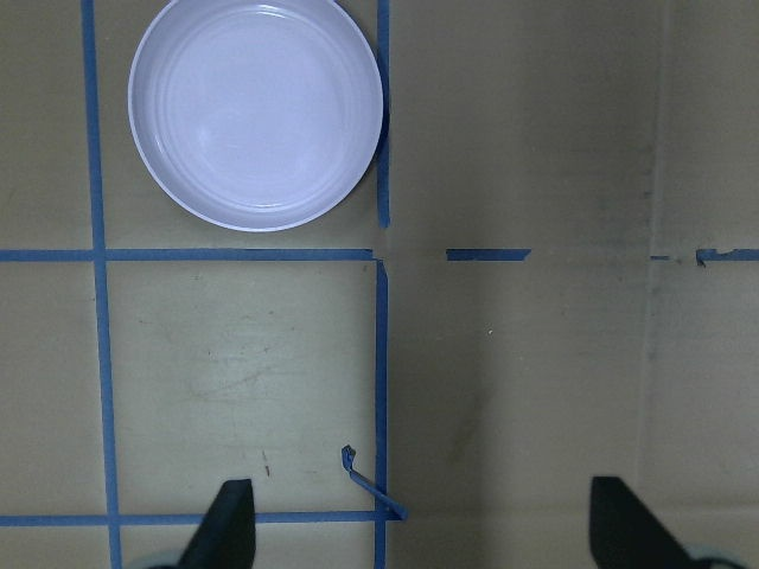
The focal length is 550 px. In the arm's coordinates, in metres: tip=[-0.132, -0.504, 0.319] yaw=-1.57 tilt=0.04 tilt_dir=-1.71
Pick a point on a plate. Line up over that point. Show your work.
Plate: pixel (256, 95)
Where the gripper would land: (382, 310)
Error right in the image ≈ -0.102 m
Error up in the image ≈ 0.183 m
Image right, in the arm's axes = (cos(yaw), sin(yaw)) = (cos(-1.57), sin(-1.57)) = (0.001, -1.000)
Image up, in the arm's axes = (-sin(yaw), cos(yaw)) = (1.000, 0.001)
Move = error right × image right + error up × image up = -0.102 × (0.001, -1.000) + 0.183 × (1.000, 0.001) = (0.183, 0.102) m
Goal = tip + move = (-0.132, -0.504) + (0.183, 0.102) = (0.051, -0.402) m
Length of the move = √(0.183² + 0.102²) = 0.210 m
Lined up already (within 0.02 m)? 0.210 ≥ 0.02, so no
